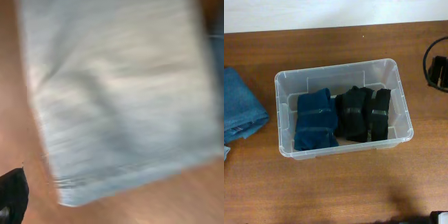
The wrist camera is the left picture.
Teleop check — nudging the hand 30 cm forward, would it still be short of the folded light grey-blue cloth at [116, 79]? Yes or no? No
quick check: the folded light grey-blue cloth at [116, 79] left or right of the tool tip Looks like left.
